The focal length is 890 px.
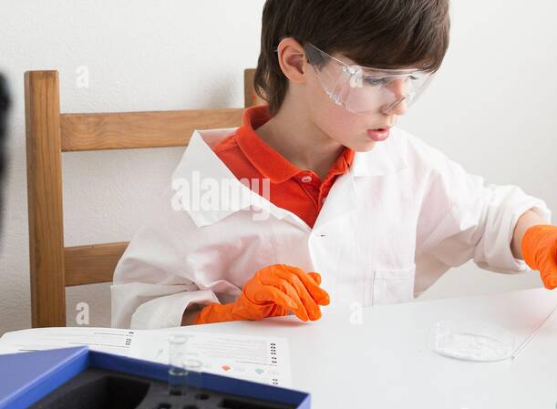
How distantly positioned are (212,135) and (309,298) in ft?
1.62

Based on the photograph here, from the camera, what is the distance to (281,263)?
1.47m

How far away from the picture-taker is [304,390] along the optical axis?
1.00 meters

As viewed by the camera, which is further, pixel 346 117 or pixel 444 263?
pixel 444 263

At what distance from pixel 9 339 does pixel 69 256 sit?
504 millimetres

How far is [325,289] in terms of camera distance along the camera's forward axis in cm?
150

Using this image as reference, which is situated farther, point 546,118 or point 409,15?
point 546,118

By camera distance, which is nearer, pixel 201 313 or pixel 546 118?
pixel 201 313

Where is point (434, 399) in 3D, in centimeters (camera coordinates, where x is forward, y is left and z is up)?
(101, -17, -22)

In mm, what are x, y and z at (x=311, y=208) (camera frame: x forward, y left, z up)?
(1544, -55, -7)

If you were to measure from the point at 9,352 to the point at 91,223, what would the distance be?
873mm

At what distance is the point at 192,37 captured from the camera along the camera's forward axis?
6.23 ft

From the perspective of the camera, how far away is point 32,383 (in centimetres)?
85

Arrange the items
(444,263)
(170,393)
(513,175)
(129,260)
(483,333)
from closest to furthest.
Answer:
(170,393)
(483,333)
(129,260)
(444,263)
(513,175)

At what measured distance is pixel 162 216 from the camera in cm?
147

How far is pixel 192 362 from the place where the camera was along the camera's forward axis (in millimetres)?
967

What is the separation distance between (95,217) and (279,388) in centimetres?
111

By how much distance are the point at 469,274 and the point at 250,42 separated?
0.93m

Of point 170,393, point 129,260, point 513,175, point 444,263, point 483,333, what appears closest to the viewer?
point 170,393

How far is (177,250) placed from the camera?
142 centimetres

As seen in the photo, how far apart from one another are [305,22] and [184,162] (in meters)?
0.31

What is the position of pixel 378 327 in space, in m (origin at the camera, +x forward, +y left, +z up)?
(1.23, -0.14, -0.17)

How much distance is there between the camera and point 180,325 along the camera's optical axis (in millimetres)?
1312
